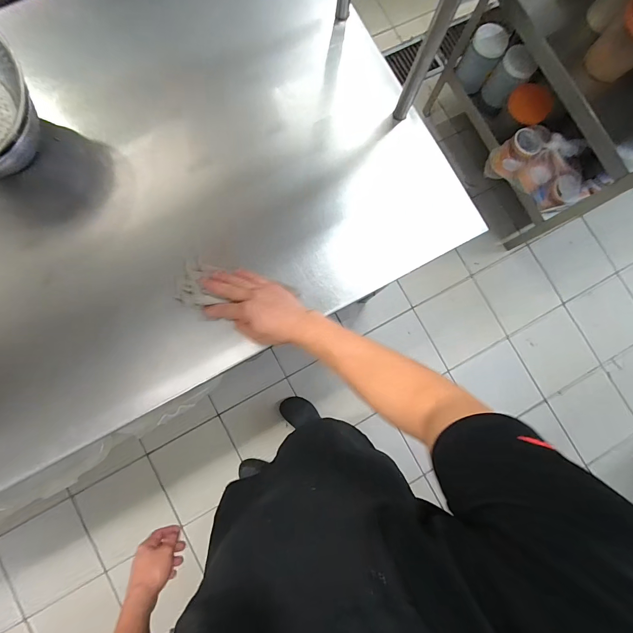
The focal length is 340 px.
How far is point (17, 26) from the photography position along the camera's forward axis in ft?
1.825

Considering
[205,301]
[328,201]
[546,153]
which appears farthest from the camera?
[546,153]

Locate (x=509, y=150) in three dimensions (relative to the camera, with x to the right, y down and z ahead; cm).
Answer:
(65.6, -56.5, 114.3)

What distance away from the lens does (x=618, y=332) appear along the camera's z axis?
1509mm

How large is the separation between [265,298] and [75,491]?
1.342 meters

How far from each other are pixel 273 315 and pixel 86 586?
4.859ft

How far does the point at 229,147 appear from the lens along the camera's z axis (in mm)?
603

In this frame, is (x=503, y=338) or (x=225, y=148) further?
(x=503, y=338)

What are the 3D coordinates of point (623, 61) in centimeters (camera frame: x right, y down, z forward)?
(84.6, -70.3, 92.5)

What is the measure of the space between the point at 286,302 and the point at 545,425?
1.462 meters

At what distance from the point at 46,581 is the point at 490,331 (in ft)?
6.551

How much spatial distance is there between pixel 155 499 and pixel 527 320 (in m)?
1.722

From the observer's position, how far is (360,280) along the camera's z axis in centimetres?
57.6

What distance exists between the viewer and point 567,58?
1093 mm

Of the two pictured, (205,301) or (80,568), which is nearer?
(205,301)

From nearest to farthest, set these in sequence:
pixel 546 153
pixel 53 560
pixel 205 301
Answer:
pixel 205 301 < pixel 546 153 < pixel 53 560

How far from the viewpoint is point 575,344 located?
4.979 feet

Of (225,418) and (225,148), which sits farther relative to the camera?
(225,418)

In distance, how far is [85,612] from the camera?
122.9 centimetres

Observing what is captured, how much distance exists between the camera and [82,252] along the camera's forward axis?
0.545m

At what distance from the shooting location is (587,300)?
1.517m

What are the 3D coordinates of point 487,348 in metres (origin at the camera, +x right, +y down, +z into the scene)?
(0.752, 0.140, 1.479)

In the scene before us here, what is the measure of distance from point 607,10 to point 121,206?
137.3 centimetres
